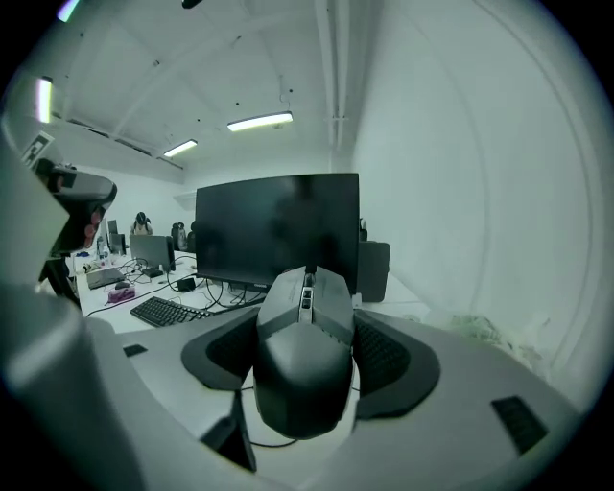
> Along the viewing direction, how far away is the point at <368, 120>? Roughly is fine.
140 cm
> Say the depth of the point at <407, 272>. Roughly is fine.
75 cm
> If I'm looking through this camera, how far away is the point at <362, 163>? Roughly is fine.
201 cm
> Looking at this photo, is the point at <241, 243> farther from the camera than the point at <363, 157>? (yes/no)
no
